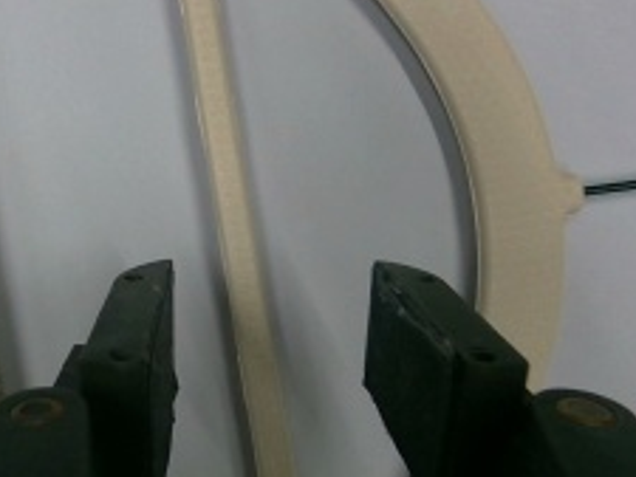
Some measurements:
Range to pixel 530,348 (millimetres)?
135 millimetres
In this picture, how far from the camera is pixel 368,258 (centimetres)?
12.6 centimetres
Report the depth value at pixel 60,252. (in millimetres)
110 millimetres
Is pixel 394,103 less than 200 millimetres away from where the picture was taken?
yes
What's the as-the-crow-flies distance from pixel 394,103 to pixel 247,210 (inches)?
1.4 inches
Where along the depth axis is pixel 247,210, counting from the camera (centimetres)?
11.9 centimetres
